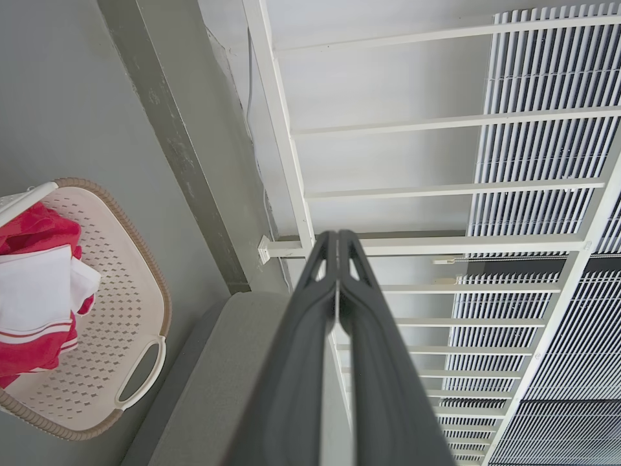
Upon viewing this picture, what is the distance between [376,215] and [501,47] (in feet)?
2.099

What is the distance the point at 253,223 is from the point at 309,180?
275mm

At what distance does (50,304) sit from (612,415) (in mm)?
2175

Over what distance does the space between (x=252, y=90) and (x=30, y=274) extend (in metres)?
0.772

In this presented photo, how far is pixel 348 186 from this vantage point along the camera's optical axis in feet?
3.732

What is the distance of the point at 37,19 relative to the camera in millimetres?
440

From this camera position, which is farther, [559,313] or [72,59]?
[559,313]

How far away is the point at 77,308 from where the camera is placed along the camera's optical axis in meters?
0.467

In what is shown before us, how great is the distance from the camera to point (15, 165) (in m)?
0.420

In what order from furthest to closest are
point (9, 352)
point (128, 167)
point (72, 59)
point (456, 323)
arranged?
point (456, 323) → point (128, 167) → point (72, 59) → point (9, 352)

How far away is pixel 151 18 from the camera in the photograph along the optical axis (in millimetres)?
574

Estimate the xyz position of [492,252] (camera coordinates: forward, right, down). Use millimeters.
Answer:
(928, 552, 60)

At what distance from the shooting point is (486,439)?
1.510 metres

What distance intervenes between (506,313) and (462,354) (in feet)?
0.830

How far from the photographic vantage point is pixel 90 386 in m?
0.431

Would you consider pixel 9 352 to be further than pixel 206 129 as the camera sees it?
No

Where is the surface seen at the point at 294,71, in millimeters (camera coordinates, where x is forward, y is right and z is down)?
(923, -48, -483)

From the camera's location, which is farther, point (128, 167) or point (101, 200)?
point (128, 167)

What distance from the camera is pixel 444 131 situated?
0.957 meters

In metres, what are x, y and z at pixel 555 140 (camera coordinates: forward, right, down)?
(0.733, 0.610, -0.231)

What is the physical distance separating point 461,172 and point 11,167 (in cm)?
110.8

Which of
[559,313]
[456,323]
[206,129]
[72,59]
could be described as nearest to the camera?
[72,59]

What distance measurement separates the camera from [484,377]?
4.220 feet
